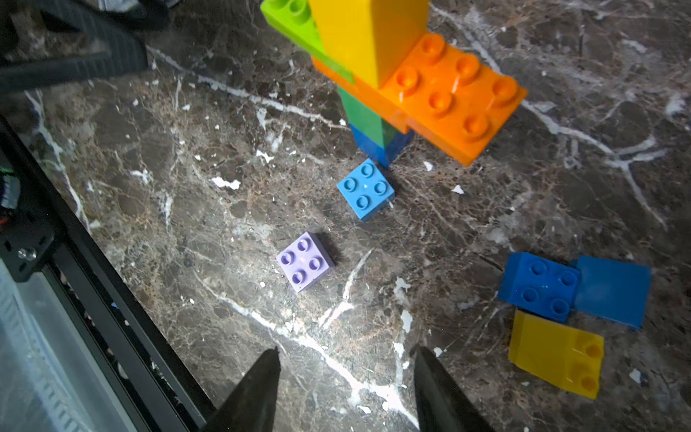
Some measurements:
distance from fingertips to the large yellow plastic brick seen at [558, 351] (centimeters) = 13.0
fingers to the pale lilac brick seen at [306, 263] forward along the gripper's axis (centimeters) = 8.7
the pale lilac brick seen at [306, 263] lateral position vs fingertips (centimeters) = left by 2.8
